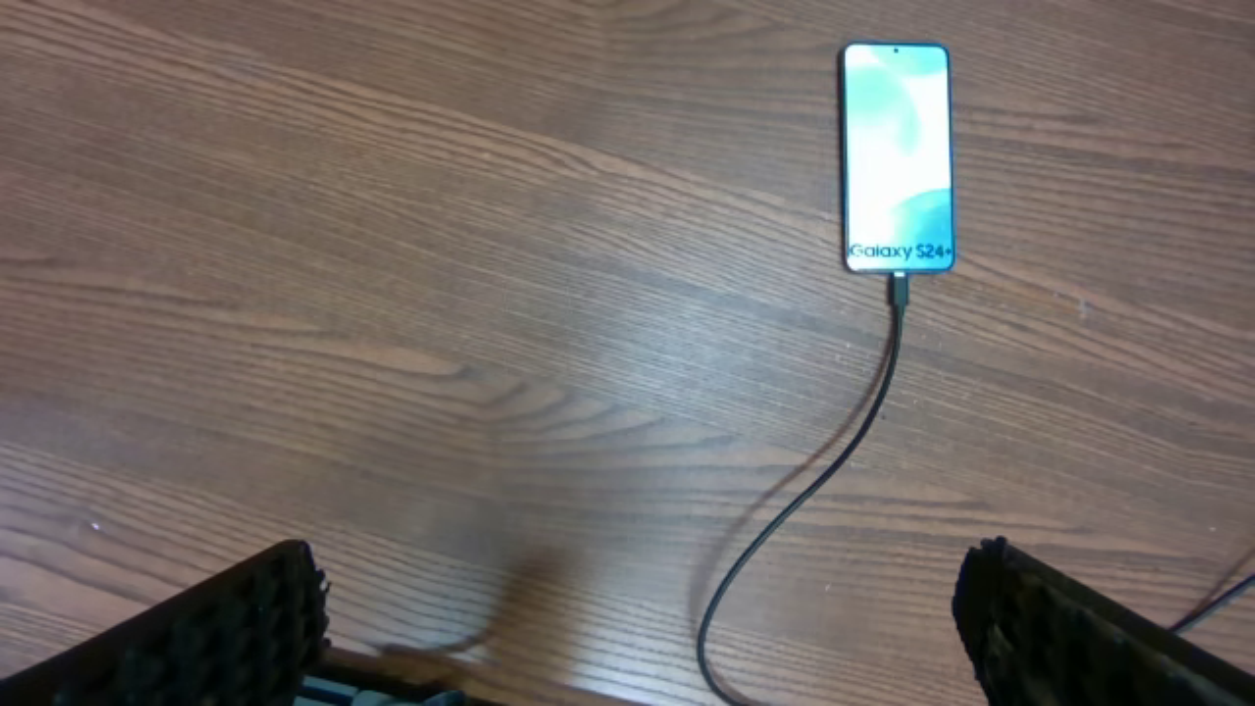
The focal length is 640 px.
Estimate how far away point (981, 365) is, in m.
0.433
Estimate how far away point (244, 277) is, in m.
0.408
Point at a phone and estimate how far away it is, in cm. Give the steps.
Pixel: (895, 75)
Opposite edges: (894, 45), (901, 272)
Apparent span = √((901 - 894)² + (272 - 45)²) = 227 px
True span ≈ 15.5 cm
Distance = focal length · true span / apparent span = 640 · 15.5 / 227 = 43.7 cm
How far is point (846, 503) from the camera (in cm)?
42.4
